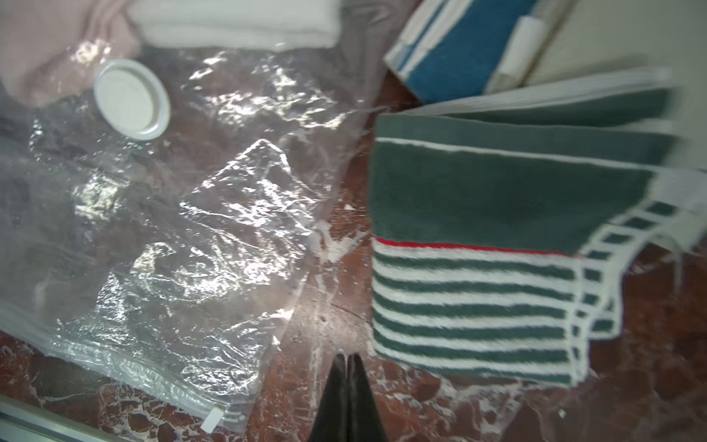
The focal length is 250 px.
**Question:** Give me the fingertip distance to the folded green-and-white striped towel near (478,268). No need to be exact. Reply in plain English.
**Answer:** 13 cm away.

